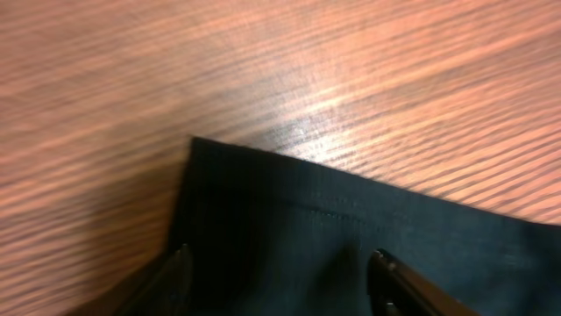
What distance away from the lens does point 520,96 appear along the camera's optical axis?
0.128 meters

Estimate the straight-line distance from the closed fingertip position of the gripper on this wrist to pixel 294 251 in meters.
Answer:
0.015

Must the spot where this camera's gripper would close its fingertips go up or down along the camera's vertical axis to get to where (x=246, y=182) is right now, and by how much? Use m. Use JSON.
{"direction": "up", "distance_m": 0.025}

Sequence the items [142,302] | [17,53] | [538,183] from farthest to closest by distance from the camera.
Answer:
1. [538,183]
2. [17,53]
3. [142,302]

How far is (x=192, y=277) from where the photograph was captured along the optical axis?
0.102 meters

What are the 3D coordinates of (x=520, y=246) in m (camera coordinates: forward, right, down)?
(0.121, 0.102, 0.037)

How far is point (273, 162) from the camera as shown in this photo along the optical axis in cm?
11.2

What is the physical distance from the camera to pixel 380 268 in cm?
8.4

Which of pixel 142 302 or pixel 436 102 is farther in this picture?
pixel 436 102

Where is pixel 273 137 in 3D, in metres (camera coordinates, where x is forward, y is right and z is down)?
(0.115, -0.003, -0.009)

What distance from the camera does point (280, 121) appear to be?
115 mm

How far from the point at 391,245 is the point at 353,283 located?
2.1cm

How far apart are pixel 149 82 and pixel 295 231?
0.265 feet

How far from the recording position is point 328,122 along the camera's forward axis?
117mm

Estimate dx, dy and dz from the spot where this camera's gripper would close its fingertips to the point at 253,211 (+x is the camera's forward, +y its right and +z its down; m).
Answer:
(0.012, -0.010, -0.014)

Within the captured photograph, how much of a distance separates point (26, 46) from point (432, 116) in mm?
164

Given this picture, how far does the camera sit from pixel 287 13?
0.117 metres

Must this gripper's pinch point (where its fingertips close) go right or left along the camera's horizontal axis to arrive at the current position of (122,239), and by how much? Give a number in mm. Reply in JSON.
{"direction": "left", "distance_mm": 59}

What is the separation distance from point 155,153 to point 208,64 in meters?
0.040

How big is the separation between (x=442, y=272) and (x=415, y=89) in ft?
0.253

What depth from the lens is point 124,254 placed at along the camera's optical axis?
107 millimetres

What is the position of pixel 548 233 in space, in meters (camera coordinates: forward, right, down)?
(0.123, 0.117, 0.032)

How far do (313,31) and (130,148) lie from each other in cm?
8.7

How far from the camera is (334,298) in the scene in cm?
10.8

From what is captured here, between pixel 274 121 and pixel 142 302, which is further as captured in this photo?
pixel 274 121

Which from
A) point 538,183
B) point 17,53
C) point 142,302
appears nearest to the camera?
point 142,302

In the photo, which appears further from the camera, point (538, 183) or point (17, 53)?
point (538, 183)
